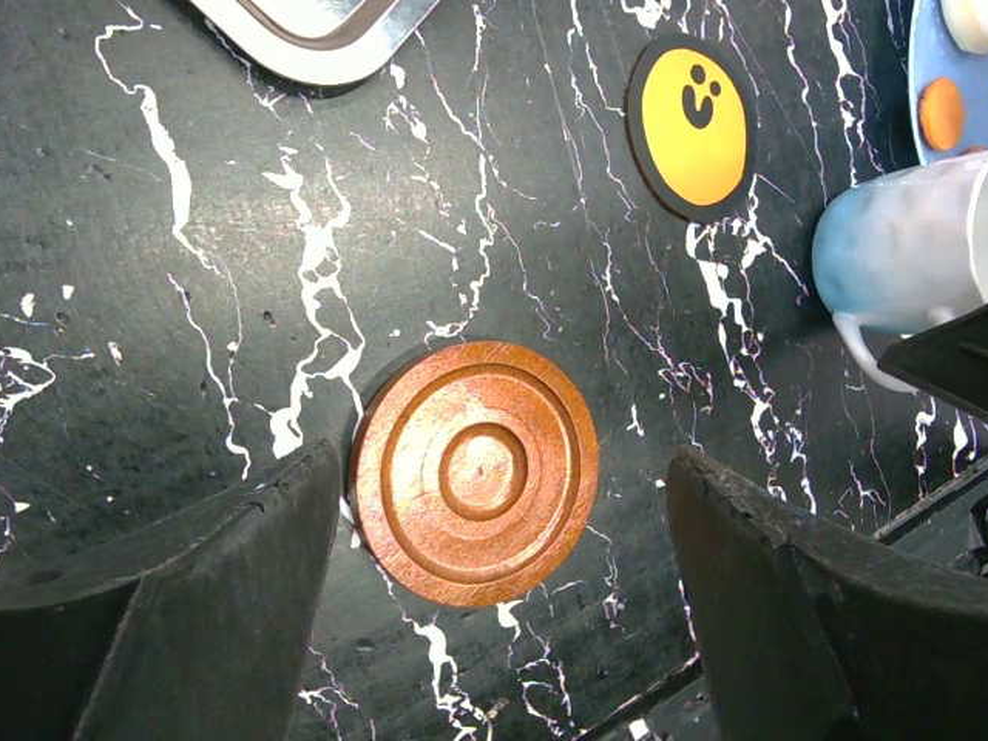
the small orange pastry at pixel (944, 101) sideways correction - Right 26.4 centimeters
axial distance tip to the small orange pastry at pixel (944, 101) - 30.2 centimeters
